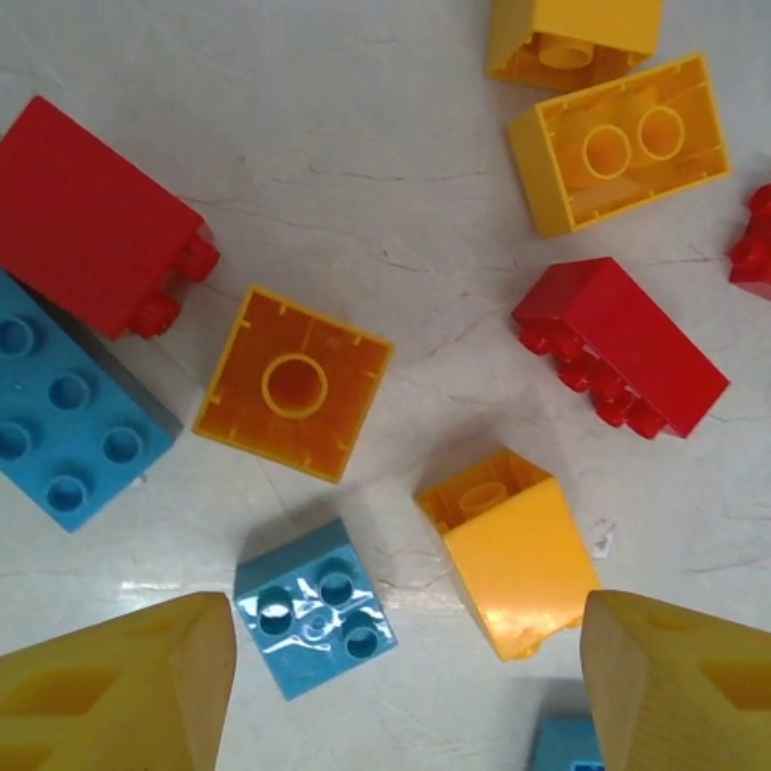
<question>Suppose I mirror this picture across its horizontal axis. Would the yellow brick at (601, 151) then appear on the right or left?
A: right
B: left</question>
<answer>A</answer>
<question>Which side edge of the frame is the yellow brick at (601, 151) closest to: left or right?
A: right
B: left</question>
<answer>A</answer>
